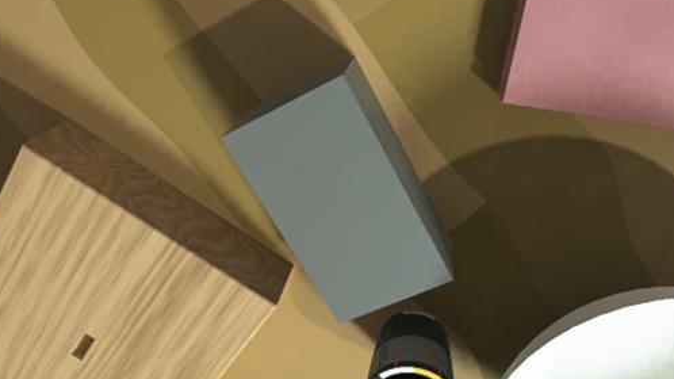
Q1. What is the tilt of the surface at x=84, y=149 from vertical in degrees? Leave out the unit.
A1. 0

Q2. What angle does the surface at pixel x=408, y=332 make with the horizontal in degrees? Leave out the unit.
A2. 86

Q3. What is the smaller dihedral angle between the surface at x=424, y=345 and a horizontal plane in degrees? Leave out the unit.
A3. 87

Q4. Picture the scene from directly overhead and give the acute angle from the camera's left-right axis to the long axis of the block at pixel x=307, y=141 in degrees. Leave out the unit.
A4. 61

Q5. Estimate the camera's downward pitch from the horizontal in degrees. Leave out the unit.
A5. 65

